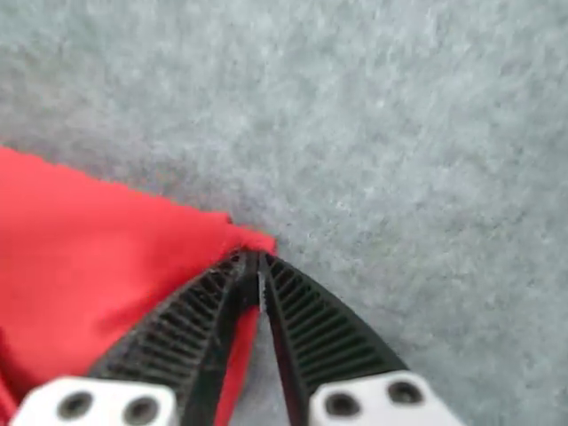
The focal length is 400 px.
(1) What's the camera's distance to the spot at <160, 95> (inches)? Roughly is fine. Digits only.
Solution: 5
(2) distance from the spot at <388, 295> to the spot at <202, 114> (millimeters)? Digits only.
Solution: 79
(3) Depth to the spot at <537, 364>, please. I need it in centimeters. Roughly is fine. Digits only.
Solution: 13
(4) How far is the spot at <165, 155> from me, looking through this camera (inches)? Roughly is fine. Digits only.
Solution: 5
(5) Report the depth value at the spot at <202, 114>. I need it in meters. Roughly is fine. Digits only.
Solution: 0.12
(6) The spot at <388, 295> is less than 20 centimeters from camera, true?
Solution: Yes.
